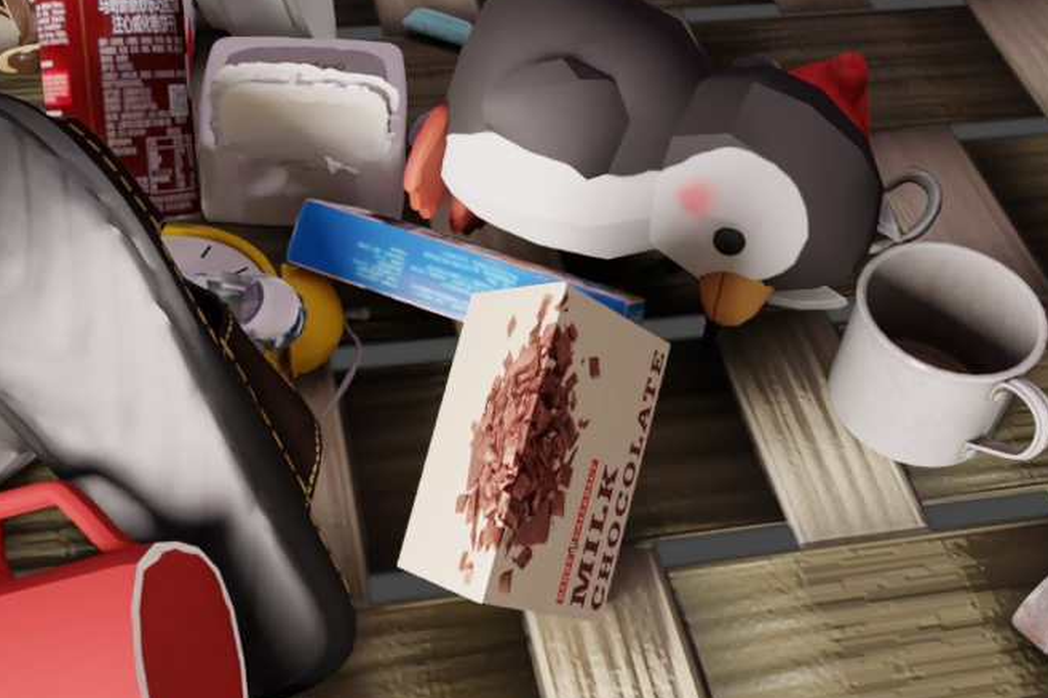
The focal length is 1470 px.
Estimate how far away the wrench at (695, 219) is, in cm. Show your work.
Opposite edges: (409, 203), (940, 200)
Real size across the line of sight: about 26.1 cm
Size in the image = sqrt((940 - 409)^2 + (203 - 200)^2) = 531 px
Depth = focal length * real size / size in the image = 1470 * 26.1 / 531 = 72.3 cm
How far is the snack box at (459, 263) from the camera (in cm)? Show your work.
Opposite edges: (299, 211), (638, 322)
Real size across the line of sight: about 16.5 cm
Size in the image = sqrt((638 - 299)^2 + (322 - 211)^2) = 357 px
Depth = focal length * real size / size in the image = 1470 * 16.5 / 357 = 67.9 cm
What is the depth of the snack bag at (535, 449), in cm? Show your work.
Opposite edges: (573, 287), (492, 605)
Real size across the line of sight: about 11.7 cm
Size in the image = sqrt((573 - 492)^2 + (605 - 287)^2) = 328 px
Depth = focal length * real size / size in the image = 1470 * 11.7 / 328 = 52.4 cm
